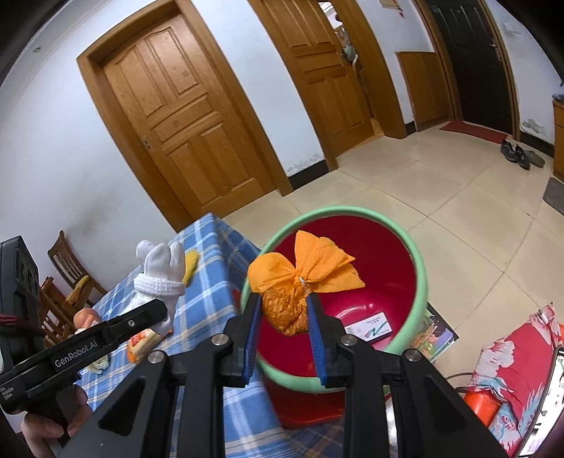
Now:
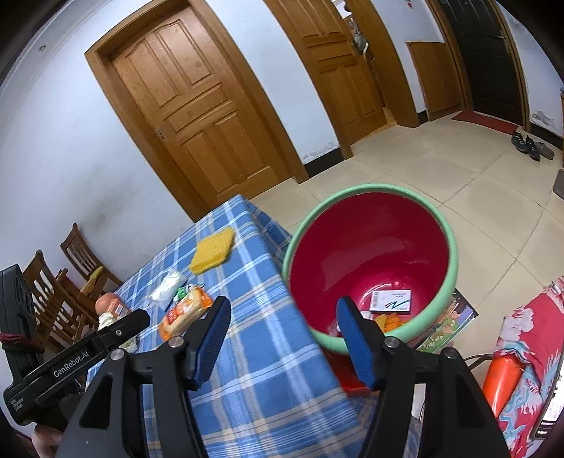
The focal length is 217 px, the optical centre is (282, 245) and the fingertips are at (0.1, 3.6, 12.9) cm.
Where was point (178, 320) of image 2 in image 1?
[140, 342]
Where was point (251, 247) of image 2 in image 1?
[211, 273]
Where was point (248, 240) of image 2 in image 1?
[210, 264]
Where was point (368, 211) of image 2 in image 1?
[336, 234]
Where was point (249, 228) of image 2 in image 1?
[212, 251]
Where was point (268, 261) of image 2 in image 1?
[224, 289]
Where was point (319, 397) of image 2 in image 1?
[258, 434]
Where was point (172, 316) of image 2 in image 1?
[136, 338]
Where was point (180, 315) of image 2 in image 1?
[142, 338]
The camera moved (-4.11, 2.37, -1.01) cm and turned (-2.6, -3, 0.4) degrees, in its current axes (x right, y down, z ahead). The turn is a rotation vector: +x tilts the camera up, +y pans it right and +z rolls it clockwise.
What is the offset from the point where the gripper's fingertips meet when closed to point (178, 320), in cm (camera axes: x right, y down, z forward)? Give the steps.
In image 1: (140, 342)
Lens distortion: too large to triangulate
Estimated depth ≈ 25.2 cm
Right of the camera ≈ -13.9 cm
Down from the camera ≈ 9.9 cm
Offset = (right, down, depth) - fingertips = (-13.9, 9.9, 25.2) - (0.1, 3.6, 12.9) = (-14.0, 6.3, 12.3) cm
If I closed now, would that point be between the fingertips? no
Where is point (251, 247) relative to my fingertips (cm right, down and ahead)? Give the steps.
In image 1: (211, 273)
Lens distortion: too large to triangulate
Estimated depth ≈ 32.1 cm
Right of the camera = (x - centre x) · depth / focal length = (251 - 282) · 32.1 / 217 = -4.6 cm
Down from the camera = (y - centre y) · depth / focal length = (247 - 245) · 32.1 / 217 = 0.3 cm
Offset = (right, down, depth) - fingertips = (-4.6, 0.3, 32.1) - (0.1, 3.6, 12.9) = (-4.7, -3.3, 19.2) cm
If I closed now, would that point be between the fingertips? no
